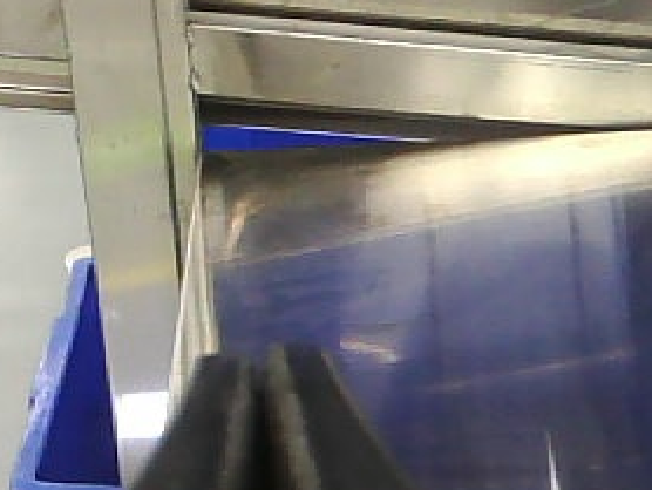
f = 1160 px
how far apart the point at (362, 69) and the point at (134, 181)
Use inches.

5.6 in

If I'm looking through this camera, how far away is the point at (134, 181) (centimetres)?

65.1 cm

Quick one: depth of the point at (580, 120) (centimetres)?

64.7 cm

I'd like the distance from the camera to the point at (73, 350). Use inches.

37.4 in

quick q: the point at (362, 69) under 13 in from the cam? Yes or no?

no

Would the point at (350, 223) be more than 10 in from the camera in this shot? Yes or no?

yes

